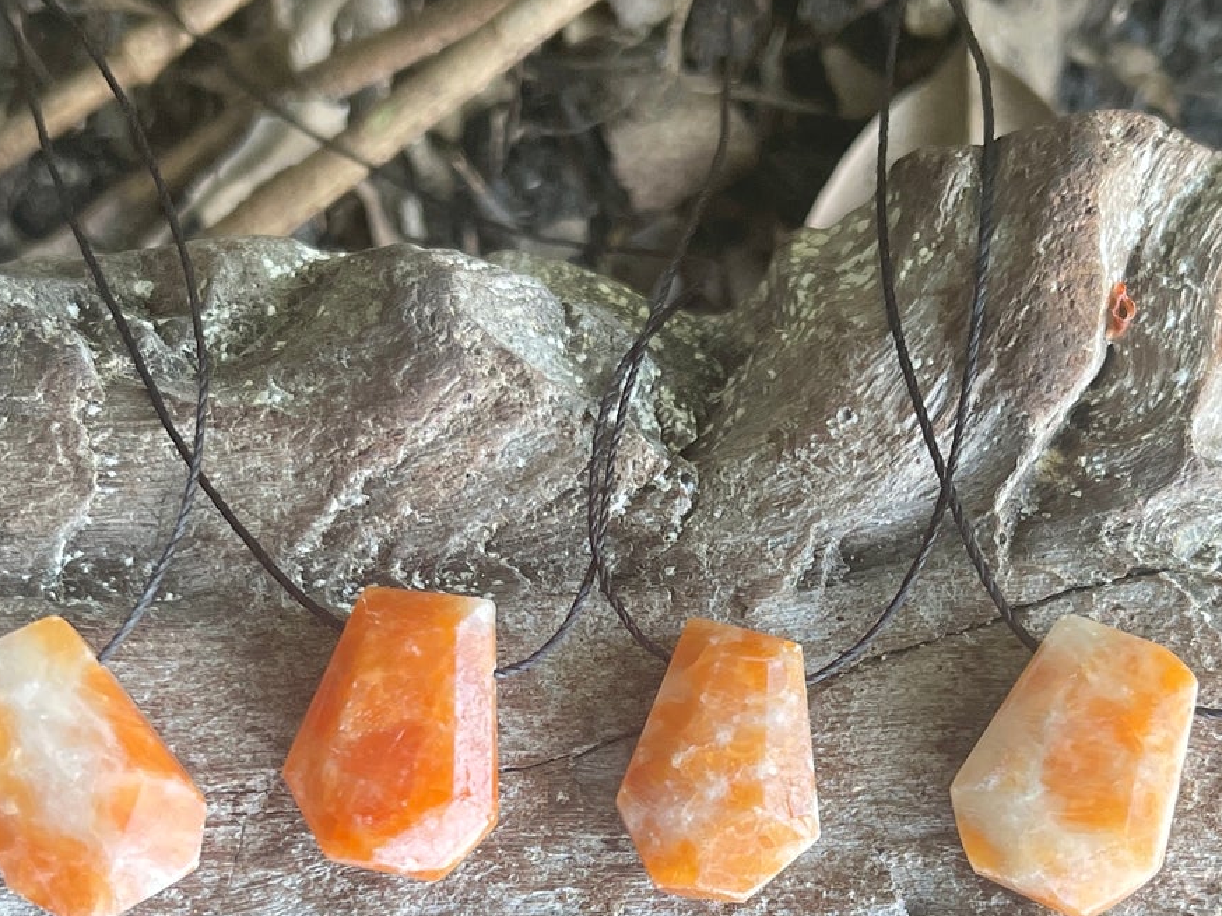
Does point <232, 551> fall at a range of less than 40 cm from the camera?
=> yes
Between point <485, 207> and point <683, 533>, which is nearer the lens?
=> Comparing how far point <683, 533> and point <485, 207> are from the camera, the nearer is point <683, 533>.
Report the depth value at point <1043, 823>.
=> The z-distance from the camera to point <1043, 823> is 21.9 cm.
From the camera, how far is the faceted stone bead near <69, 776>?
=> The camera is separated from the faceted stone bead near <69, 776> by 21.5 cm.
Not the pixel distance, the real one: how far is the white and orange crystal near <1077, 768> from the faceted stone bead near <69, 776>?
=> The distance of the white and orange crystal near <1077, 768> from the faceted stone bead near <69, 776> is about 9.6 cm.
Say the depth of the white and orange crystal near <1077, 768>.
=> The depth of the white and orange crystal near <1077, 768> is 21.9 cm.
